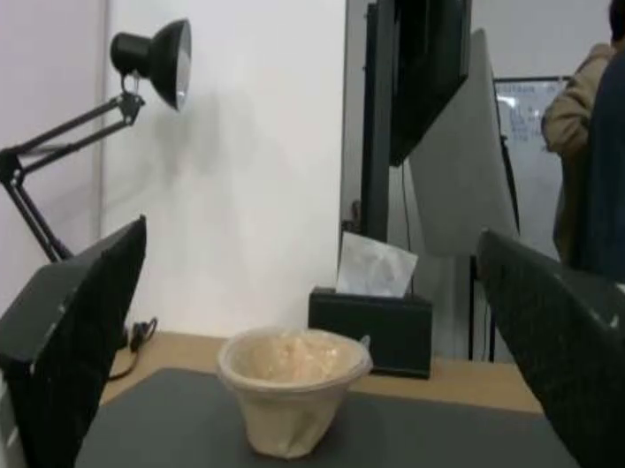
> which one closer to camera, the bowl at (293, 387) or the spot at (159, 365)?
The bowl at (293, 387).
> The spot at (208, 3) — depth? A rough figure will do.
92 cm.
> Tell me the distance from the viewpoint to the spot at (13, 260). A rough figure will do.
92 cm.
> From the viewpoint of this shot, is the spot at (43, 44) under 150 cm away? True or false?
True.
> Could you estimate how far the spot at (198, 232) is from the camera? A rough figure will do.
92 cm.
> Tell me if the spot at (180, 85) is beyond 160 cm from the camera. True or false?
False.
